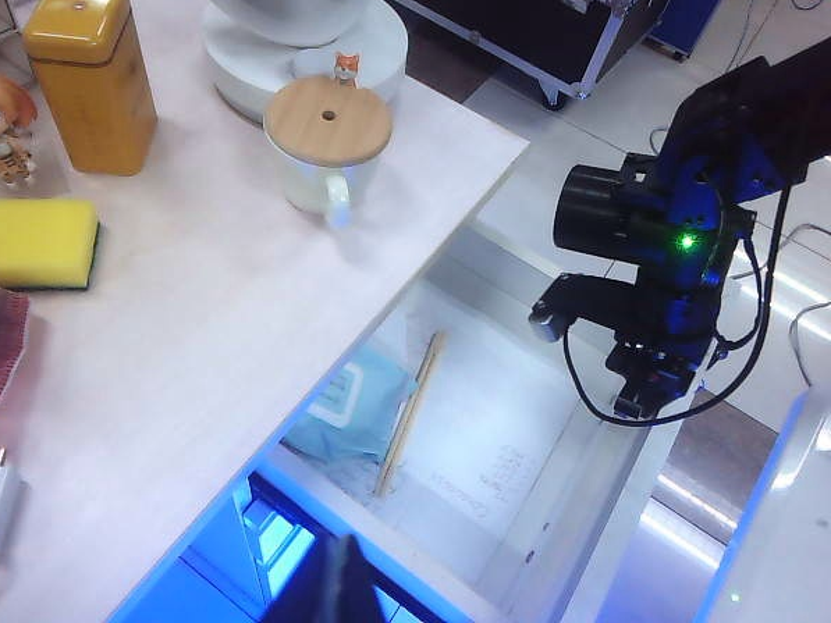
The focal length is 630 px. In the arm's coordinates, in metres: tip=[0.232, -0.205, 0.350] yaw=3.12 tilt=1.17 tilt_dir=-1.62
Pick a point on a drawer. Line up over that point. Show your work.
Drawer: pixel (608, 513)
Spot straight below the gripper: below the image
Gap right in the image: about 0.194 m
Gap up in the image: about 0.138 m
Image right, in the arm's axes = (cos(yaw), sin(yaw)) = (cos(3.12), sin(3.12)) = (-1.000, 0.022)
Image up, in the arm's axes = (-sin(yaw), cos(yaw)) = (-0.022, -1.000)
Move = gap right * image right + gap up * image up = 0.194 * (-1.000, 0.022) + 0.138 * (-0.022, -1.000) = (-0.197, -0.134) m
New position = tip + move = (0.232, -0.205) + (-0.197, -0.134) = (0.035, -0.339) m
Length of the move = sqrt((-0.197)^2 + (-0.134)^2) = 0.238 m
Lined up before the move (within 0.02 m)? 0.238 >= 0.02, so no
